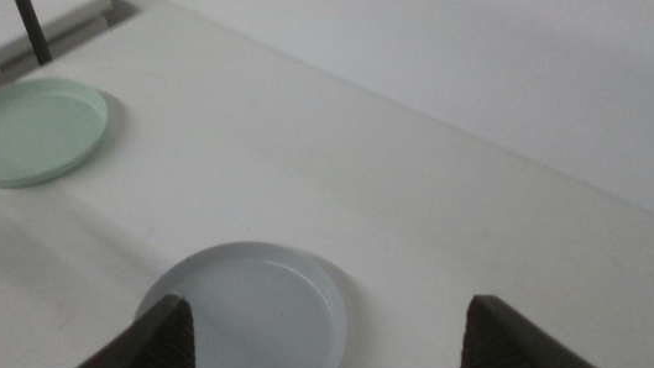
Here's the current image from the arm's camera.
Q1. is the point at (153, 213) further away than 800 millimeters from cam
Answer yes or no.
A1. No.

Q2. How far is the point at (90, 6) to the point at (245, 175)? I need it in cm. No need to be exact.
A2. I'd say 48 centimeters.

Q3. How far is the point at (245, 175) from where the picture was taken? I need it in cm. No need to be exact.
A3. The depth is 63 centimeters.

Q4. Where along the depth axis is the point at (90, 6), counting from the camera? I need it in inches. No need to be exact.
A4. 35 inches or so.

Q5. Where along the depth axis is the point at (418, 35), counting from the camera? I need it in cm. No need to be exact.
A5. Estimated at 66 centimeters.

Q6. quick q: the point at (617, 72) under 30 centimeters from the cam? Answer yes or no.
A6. No.

